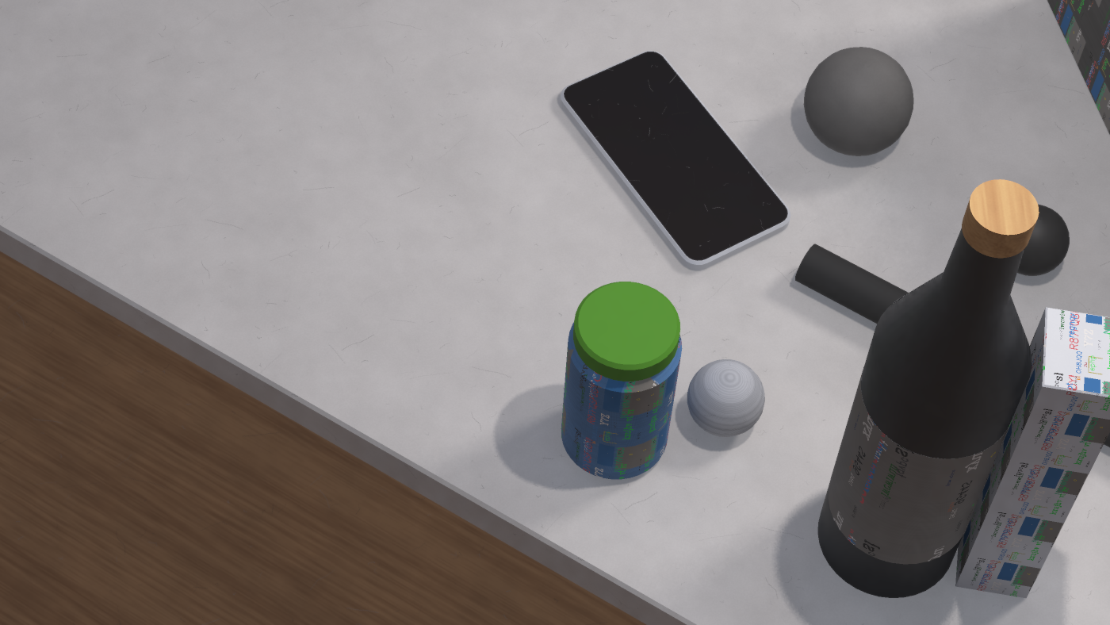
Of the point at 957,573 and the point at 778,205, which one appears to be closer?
the point at 957,573

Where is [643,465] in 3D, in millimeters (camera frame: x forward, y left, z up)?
(1154, -49, -84)

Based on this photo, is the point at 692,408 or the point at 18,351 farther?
the point at 18,351

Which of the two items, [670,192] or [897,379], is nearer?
[897,379]

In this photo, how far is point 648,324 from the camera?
108.4 cm

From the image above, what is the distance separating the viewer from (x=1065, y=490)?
1037 mm

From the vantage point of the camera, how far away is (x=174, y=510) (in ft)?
6.36

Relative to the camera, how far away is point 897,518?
3.480 ft

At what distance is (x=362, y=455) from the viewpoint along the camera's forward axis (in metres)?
1.19

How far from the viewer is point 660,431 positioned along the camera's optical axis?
3.730ft

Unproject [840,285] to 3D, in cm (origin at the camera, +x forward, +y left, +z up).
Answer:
(121.9, -16.7, 1.6)

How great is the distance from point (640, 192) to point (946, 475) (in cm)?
32.3

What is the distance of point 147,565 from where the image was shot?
1.91 meters

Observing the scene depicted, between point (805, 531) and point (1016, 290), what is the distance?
0.21 m

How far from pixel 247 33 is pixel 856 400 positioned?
50.9cm

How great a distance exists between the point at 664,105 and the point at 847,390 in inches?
8.89

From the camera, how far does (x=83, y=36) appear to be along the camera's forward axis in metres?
1.33
